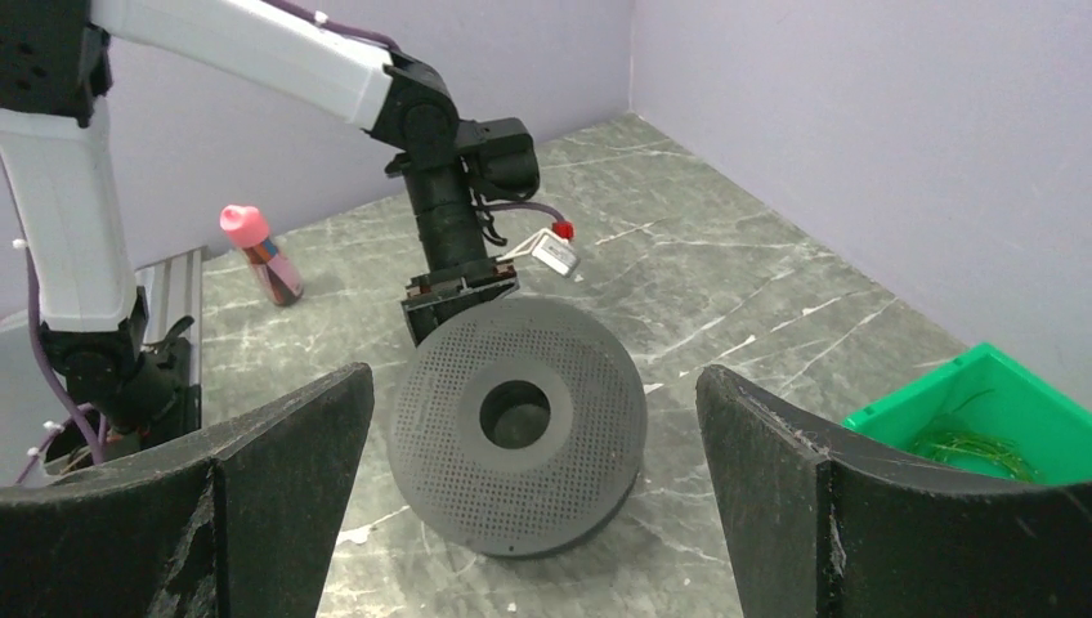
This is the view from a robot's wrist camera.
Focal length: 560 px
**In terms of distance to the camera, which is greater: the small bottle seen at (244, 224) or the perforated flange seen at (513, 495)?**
The small bottle.

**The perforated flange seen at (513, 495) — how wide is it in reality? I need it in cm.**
18.7cm.

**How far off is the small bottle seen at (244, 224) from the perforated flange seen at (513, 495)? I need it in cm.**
44.4cm.

